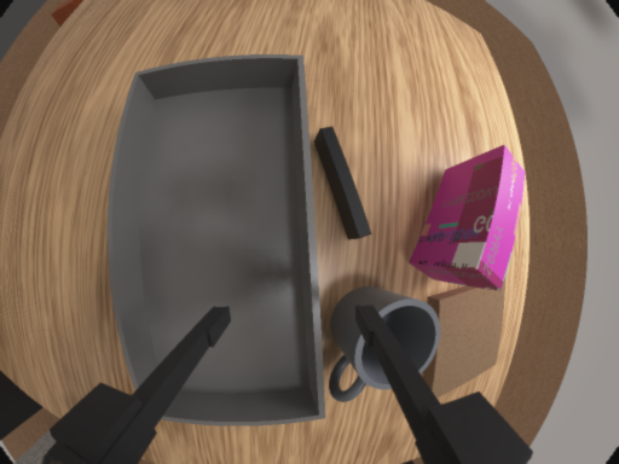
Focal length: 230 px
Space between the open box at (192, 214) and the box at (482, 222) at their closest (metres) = 0.106 m
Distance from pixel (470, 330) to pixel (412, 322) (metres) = 0.112 m
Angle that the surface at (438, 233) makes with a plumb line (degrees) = 0 degrees
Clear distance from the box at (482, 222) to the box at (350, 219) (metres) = 0.062 m
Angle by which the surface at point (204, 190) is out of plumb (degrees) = 90 degrees
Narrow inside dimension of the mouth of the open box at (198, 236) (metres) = 0.150 m
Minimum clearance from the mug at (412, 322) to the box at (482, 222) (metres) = 0.037 m
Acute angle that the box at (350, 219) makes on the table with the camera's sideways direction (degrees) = 71 degrees
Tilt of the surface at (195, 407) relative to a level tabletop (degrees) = 90 degrees
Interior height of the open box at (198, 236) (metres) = 0.045 m
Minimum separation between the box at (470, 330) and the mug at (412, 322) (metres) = 0.042 m
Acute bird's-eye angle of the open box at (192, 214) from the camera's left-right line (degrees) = 87 degrees
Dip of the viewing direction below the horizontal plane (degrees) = 79 degrees
